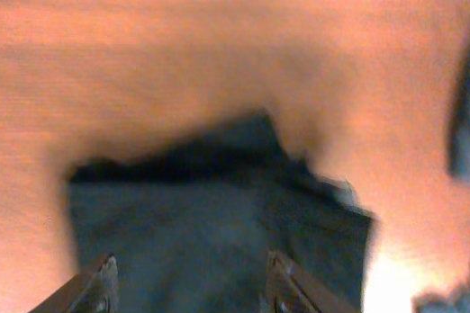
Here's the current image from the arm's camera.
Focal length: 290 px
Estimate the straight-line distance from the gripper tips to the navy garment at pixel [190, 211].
202 mm.

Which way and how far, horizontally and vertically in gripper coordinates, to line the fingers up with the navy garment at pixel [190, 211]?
4 mm to the left and 103 mm down.

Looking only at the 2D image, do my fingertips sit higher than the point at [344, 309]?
Yes.

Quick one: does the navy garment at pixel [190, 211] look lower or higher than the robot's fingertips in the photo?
Higher.

